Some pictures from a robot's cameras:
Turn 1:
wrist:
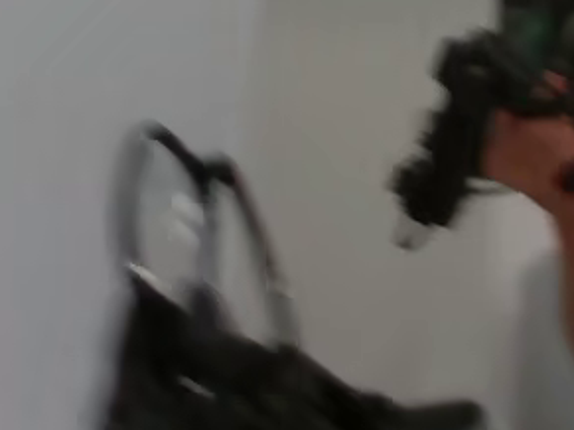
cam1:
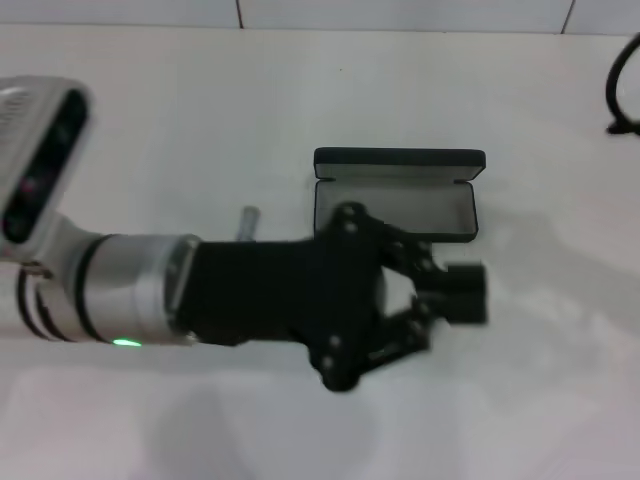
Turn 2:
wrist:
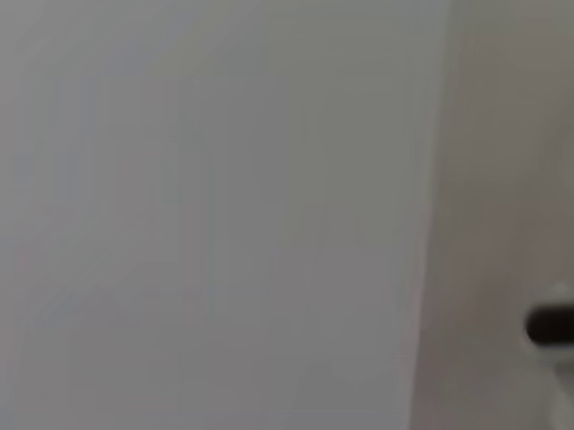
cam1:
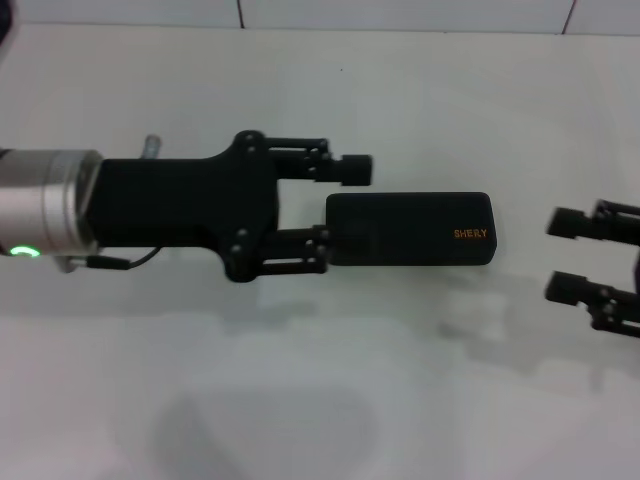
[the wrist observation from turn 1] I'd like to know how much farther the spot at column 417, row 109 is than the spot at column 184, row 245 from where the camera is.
Something like 102 cm.

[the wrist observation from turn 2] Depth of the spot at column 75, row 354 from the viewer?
Roughly 79 cm.

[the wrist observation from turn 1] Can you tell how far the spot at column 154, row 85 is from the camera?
It's roughly 81 cm from the lens.

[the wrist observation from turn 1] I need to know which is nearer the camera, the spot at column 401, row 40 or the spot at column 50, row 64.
It's the spot at column 50, row 64.

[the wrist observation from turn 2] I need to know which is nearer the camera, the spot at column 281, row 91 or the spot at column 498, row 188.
The spot at column 281, row 91 is nearer.

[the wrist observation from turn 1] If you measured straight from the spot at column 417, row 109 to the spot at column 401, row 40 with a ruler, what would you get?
Looks like 12 cm.

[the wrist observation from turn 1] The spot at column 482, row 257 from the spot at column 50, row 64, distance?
Roughly 103 cm.

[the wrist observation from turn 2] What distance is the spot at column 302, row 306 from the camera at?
I'd estimate 79 cm.

